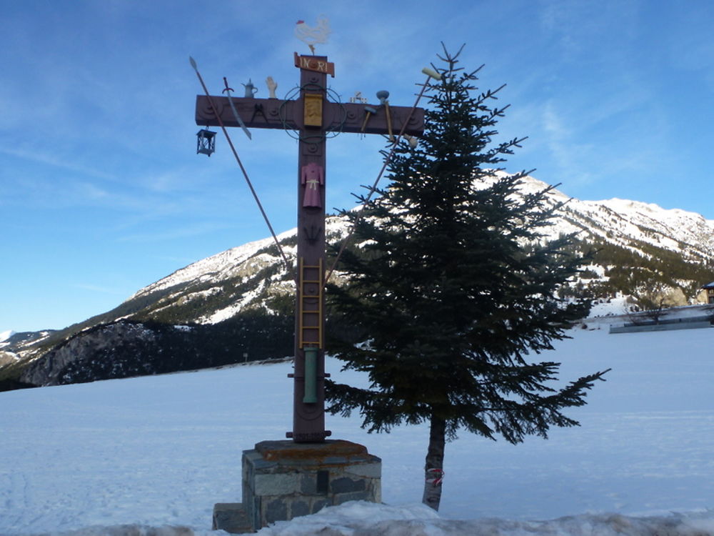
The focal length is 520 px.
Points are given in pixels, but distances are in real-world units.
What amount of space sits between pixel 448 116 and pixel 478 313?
9.72 ft

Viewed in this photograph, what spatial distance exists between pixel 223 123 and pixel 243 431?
13.4 m

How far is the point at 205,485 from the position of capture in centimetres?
1110

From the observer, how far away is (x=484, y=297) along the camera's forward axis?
756 cm

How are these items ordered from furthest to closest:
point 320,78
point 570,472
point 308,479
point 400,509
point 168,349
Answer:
point 168,349
point 570,472
point 320,78
point 308,479
point 400,509

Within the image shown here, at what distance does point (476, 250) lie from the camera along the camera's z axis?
23.0 ft

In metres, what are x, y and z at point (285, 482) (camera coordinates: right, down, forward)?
(-0.73, 2.18, 5.34)

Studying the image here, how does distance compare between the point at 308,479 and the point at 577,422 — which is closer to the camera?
the point at 308,479

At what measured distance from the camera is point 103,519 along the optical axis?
8883 mm

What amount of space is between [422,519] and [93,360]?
280 ft

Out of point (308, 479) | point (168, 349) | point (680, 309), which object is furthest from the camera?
point (168, 349)

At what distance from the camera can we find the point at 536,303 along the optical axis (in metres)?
7.21

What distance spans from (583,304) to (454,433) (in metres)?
2.76

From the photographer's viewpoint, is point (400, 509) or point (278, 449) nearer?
point (400, 509)

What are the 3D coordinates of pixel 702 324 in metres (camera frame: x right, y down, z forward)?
(30.44, 4.99, 46.09)

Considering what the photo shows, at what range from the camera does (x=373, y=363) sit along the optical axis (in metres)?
7.14

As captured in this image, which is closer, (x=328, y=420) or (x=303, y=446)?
(x=303, y=446)

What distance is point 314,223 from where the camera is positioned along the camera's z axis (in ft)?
20.9

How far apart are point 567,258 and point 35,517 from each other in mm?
9827

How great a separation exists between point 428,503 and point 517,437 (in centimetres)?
169

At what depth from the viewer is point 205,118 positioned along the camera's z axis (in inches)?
256

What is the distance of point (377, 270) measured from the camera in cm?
769

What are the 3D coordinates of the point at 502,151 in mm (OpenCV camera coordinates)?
(2193, -1751, 7906)
